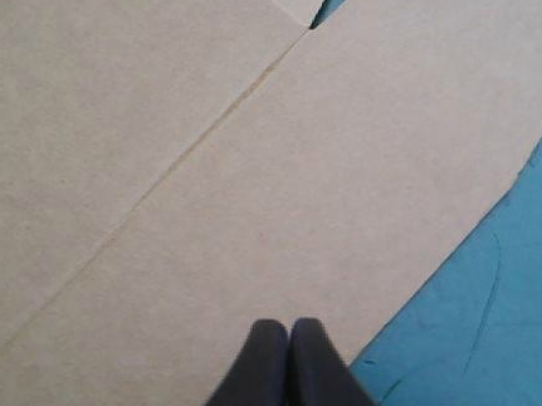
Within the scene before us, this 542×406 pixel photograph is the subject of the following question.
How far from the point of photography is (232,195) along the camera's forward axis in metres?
0.24

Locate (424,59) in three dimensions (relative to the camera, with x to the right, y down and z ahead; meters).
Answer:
(0.062, -0.058, 0.250)

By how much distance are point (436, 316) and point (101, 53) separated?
170 millimetres

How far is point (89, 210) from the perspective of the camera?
0.790 feet

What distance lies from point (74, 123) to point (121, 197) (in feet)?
0.12

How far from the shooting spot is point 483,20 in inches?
9.94

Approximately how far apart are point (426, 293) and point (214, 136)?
0.10 m

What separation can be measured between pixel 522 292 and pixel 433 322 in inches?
1.33

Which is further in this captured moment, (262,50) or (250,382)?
(262,50)

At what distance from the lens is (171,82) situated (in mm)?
254

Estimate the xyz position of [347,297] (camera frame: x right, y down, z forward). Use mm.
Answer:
(28, 34, 225)

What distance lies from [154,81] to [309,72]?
64mm

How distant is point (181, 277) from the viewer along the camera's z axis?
0.23 m

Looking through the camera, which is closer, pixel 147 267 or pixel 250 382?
pixel 250 382

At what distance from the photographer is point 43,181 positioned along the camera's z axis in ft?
0.80

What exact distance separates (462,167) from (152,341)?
132 millimetres

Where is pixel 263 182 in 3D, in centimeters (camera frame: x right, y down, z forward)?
(-0.3, -0.8, 24.0)

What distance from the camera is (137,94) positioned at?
0.25 meters

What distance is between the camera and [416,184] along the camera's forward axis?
0.23 meters

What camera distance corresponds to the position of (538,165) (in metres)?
0.23

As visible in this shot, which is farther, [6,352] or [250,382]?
[6,352]
